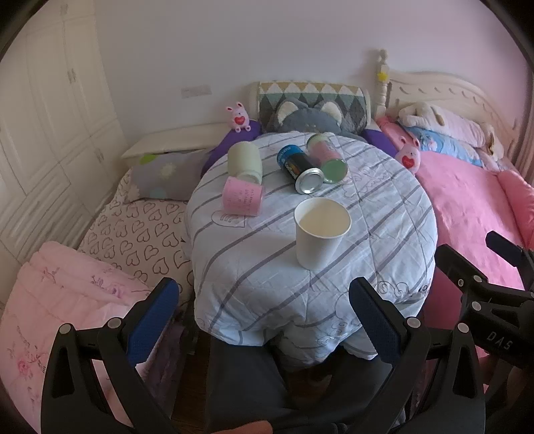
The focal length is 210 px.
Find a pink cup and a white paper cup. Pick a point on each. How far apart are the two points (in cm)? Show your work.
Pink cup: at (242, 199), depth ≈ 34.8 cm
White paper cup: at (319, 239), depth ≈ 22.7 cm
Offset in the image plane ≈ 11.5 cm
Depth offset = 34.8 - 22.7 = 12.1 cm
Straight-line distance = √(offset in the image plane² + depth offset²) = √(11.5² + 12.1²) = 16.7 cm
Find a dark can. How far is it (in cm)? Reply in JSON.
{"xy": [300, 169], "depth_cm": 38.3}
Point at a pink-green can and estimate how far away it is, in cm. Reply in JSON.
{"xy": [328, 159], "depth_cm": 39.7}
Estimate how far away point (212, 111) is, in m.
1.40
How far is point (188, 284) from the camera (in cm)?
76.1
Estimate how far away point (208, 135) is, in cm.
132.1
